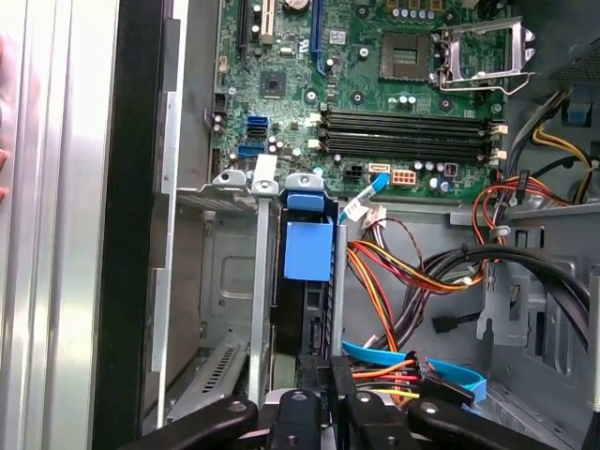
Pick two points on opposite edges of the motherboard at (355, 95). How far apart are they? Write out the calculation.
Physical span ≈ 24.3 cm
Endpoints: (216, 89), (503, 103)
Apparent span = √((503 − 216)² + (103 − 89)²) = 287 px
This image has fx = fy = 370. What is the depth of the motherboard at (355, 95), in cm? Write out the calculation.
Depth = focal length × physical span ÷ apparent span = 370 × 24.3 ÷ 287 = 31.3 cm
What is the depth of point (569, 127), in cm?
32.3
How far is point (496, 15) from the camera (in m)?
0.313
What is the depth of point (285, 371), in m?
0.173
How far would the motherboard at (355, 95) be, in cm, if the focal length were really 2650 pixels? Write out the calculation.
Depth = focal length × physical span ÷ apparent span = 2650 × 24.3 ÷ 287 = 224.4 cm
